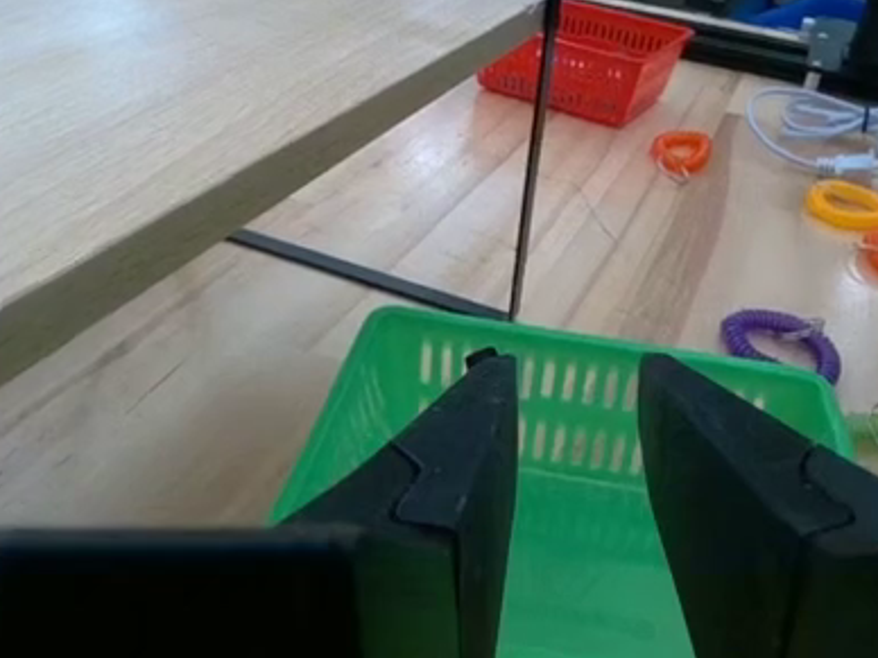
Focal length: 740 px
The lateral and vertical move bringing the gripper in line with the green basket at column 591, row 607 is 1cm right and 13cm down.
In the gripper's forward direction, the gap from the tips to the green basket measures 8cm.
